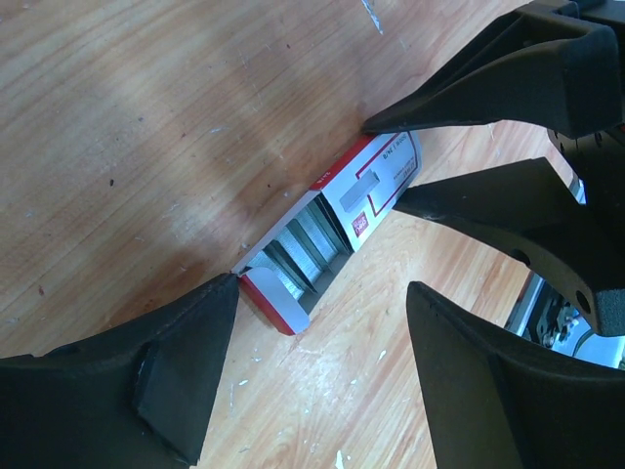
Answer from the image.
Looking through the camera, the point at x=176, y=167 is about 0.13 meters away.
In camera coordinates, the point at x=416, y=296 has a depth of 0.13 meters.
The point at x=225, y=127 appears at a camera distance of 0.14 meters.
The scene depth at the point at x=83, y=61 is 0.11 meters.
The camera's distance to the point at x=475, y=98 is greater than its distance to the point at x=129, y=378 by 0.05 meters.
As far as I can tell, the point at x=454, y=17 is 0.24 meters from the camera.
